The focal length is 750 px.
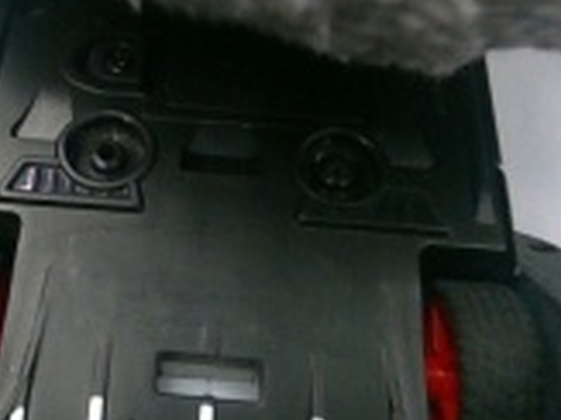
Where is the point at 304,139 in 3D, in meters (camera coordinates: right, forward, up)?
(0.002, 0.084, 0.008)

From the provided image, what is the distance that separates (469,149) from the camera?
8.8 cm

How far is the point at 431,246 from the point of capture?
0.081 m

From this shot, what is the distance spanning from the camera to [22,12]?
88 millimetres

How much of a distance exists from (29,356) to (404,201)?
0.042m

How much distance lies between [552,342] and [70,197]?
0.163ft

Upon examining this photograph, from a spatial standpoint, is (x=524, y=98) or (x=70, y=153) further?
(x=524, y=98)

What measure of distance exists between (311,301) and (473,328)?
0.017m

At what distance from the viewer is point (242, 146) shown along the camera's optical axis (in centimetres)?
8.3

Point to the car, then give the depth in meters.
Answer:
(221,246), 0.077 meters

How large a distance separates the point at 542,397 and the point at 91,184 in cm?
5.0

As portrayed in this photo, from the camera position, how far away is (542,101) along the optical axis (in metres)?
0.141

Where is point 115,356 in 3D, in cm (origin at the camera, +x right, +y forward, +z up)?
(-1.6, 6.9, -1.4)

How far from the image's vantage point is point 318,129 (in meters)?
0.085

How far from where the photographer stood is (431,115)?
8.9 cm

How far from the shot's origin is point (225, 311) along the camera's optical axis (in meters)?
0.073
